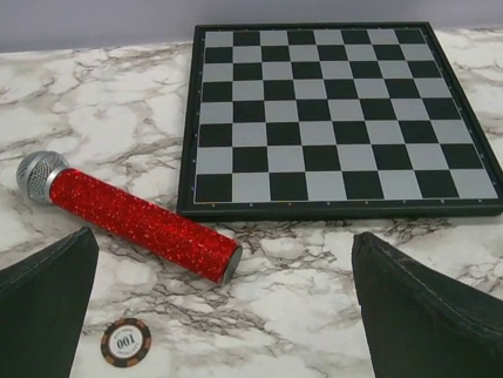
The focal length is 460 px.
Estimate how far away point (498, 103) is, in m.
0.541
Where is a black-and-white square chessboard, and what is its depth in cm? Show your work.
Location: (318, 121)
Edge pixels: (185, 123), (476, 119)
Apparent size = √((476 - 185)² + (123 - 119)²) = 291 px
Real size ≈ 31.4 cm
Distance from the camera = focal length · real size / apparent size = 460 · 31.4 / 291 = 49.6 cm
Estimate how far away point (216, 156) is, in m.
0.466
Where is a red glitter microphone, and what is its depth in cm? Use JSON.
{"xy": [188, 244], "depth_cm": 38.4}
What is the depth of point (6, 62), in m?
0.611
